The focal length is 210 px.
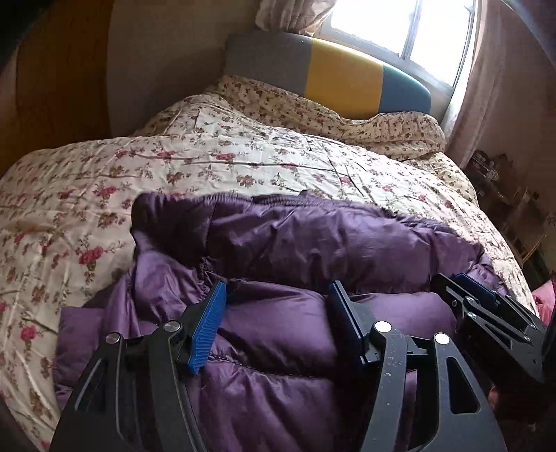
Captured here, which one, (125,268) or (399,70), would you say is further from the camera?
(399,70)

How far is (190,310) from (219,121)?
1.971 ft

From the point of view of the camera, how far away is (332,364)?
2.95 inches

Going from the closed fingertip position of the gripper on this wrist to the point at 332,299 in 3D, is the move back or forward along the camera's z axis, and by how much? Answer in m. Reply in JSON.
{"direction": "back", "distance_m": 0.026}

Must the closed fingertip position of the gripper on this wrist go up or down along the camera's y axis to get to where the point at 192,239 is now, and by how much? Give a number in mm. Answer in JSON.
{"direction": "up", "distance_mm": 31}

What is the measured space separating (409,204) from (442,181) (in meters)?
0.757

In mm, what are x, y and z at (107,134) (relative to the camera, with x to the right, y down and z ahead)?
(-1174, -686, 1024)

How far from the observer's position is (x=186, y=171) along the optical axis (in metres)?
0.278

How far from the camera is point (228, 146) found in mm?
344

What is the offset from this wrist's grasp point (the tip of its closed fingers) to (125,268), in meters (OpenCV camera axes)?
(-0.139, -0.002, 0.029)

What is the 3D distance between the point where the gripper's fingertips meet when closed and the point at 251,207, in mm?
56

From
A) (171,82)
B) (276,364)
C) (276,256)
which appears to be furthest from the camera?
(171,82)

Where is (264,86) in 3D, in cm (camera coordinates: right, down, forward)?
(-5.4, -61.9, 75.6)

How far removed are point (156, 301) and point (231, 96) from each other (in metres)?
0.926

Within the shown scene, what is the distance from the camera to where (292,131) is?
23.82 inches

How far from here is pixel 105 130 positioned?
3.273 feet

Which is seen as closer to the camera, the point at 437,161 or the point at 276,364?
the point at 276,364

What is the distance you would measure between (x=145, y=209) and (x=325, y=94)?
3.144 feet

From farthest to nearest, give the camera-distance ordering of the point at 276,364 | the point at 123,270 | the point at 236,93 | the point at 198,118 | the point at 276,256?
the point at 236,93
the point at 198,118
the point at 123,270
the point at 276,256
the point at 276,364

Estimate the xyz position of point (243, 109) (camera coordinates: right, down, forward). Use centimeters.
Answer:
(-14.7, -52.8, 80.6)

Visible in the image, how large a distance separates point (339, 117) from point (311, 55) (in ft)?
1.087

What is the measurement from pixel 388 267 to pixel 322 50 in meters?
1.026

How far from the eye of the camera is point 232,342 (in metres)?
0.088

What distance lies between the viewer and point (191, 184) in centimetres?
26.1

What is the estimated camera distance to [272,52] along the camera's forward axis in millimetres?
695

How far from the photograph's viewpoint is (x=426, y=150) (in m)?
0.884

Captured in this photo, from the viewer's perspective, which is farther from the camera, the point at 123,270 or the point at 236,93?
the point at 236,93
